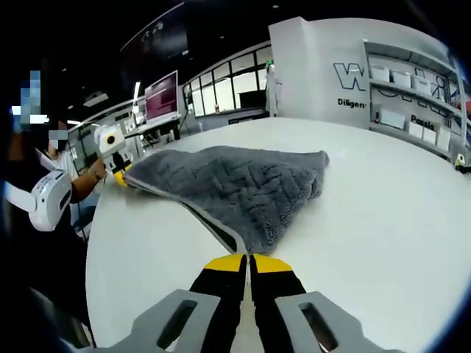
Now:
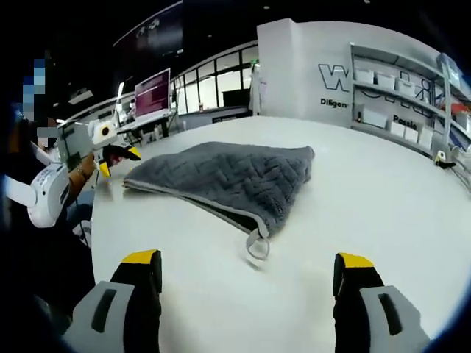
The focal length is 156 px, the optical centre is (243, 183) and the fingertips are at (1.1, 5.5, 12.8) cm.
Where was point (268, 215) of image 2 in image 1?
[255, 237]
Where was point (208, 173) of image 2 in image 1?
[204, 179]
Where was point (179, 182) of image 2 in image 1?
[180, 187]
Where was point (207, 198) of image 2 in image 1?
[201, 207]
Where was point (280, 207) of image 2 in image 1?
[270, 229]
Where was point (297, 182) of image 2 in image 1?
[298, 199]
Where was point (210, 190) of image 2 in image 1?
[208, 198]
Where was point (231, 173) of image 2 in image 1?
[227, 181]
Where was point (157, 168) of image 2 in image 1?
[159, 171]
